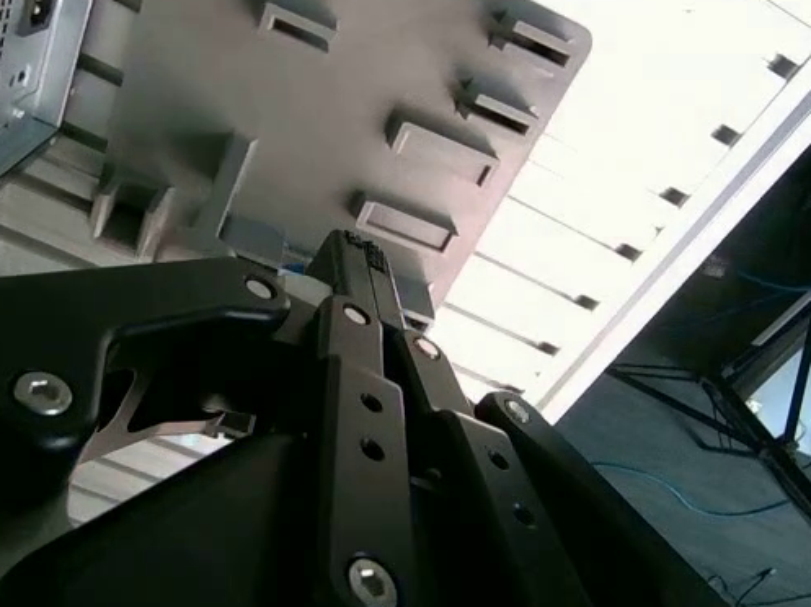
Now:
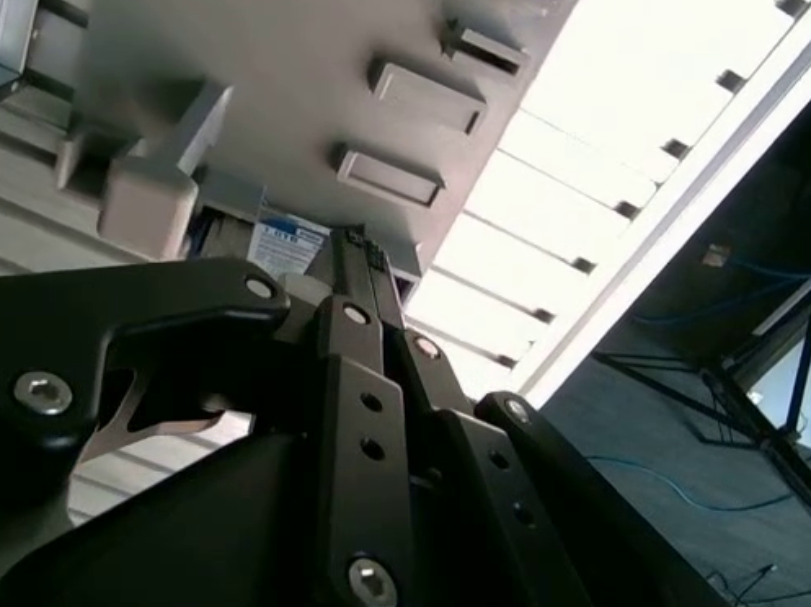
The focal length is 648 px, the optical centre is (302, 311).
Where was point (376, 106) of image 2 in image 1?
[393, 160]
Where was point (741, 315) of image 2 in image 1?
[741, 324]
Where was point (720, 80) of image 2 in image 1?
[715, 134]
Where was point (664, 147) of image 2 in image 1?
[664, 195]
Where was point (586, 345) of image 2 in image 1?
[592, 372]
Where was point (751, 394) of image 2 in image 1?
[750, 402]
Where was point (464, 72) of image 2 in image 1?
[476, 130]
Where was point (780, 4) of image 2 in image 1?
[772, 66]
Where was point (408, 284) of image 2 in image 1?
[423, 325]
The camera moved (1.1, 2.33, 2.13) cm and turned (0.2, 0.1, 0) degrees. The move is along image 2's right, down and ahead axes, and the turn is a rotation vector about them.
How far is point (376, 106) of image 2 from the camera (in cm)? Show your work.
Match in image 1: (393, 160)
Lens distortion: small
With the camera's turn undone = (393, 160) rotated by (-0.2, -0.1, 0) degrees = (392, 162)
Parallax in y = 162 − 106 = 56 px
Pixels from centre = 162 − 311 = -149 px
Depth = (focal length × move down − pixels from centre × move ahead) / parallax = (648 × 2.33 − (-149) × 2.13) / 56 = (1509.84 − (-317.37)) / 56 = 1827.21 / 56 = 32.6 cm
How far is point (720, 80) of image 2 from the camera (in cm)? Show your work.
Match in image 1: (715, 134)
Lens distortion: small
With the camera's turn undone = (715, 134) rotated by (-0.2, -0.1, 0) degrees = (713, 137)
Parallax in y = 137 − 80 = 57 px
Pixels from centre = 137 − 311 = -174 px
Depth = (focal length × move down − pixels from centre × move ahead) / parallax = (648 × 2.33 − (-174) × 2.13) / 57 = (1509.84 − (-370.62)) / 57 = 1880.46 / 57 = 33.0 cm
